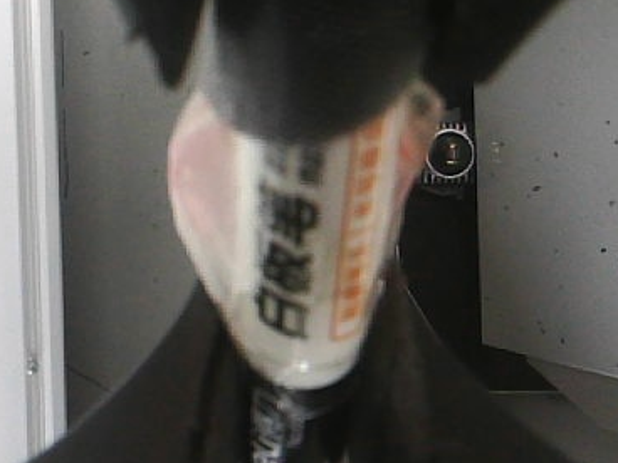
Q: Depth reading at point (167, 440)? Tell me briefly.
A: Relative to the camera, point (167, 440) sits at a depth of 8 cm.
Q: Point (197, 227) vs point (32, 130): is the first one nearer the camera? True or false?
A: true
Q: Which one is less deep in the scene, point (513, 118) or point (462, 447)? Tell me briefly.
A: In the comparison between point (513, 118) and point (462, 447), the closer to the camera is point (462, 447).
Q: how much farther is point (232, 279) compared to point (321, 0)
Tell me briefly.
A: Point (232, 279) is more remote from the camera than point (321, 0) by 3 cm.
